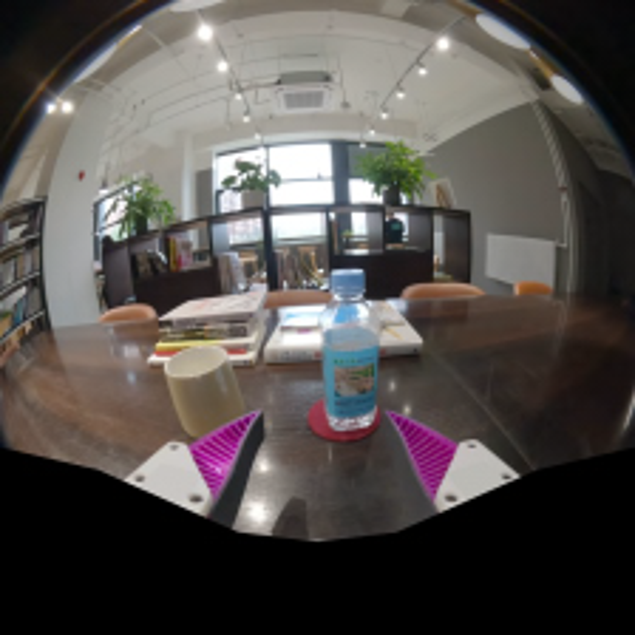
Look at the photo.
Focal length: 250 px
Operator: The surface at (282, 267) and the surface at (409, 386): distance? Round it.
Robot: They're about 138 cm apart.
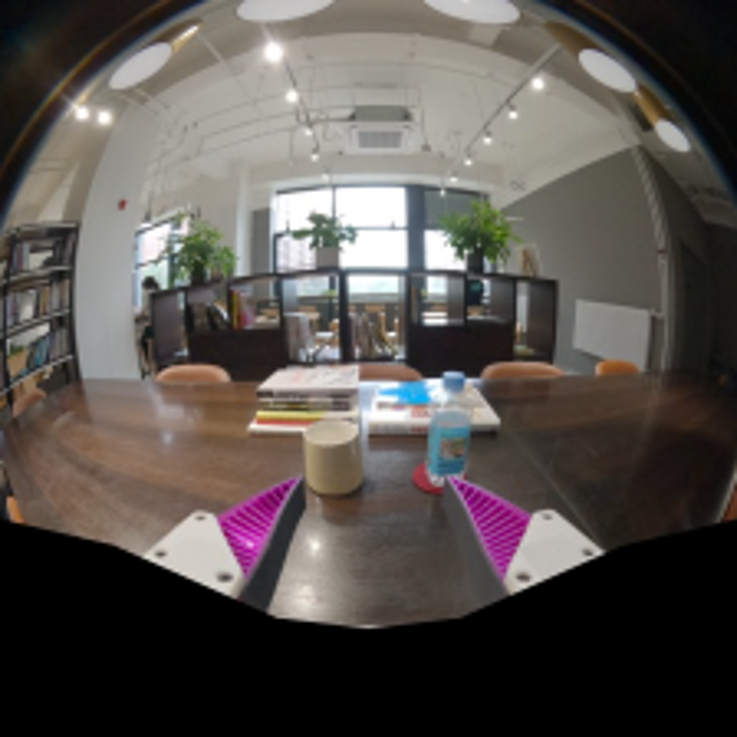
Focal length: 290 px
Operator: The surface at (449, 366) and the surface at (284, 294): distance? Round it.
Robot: They're about 112 cm apart.
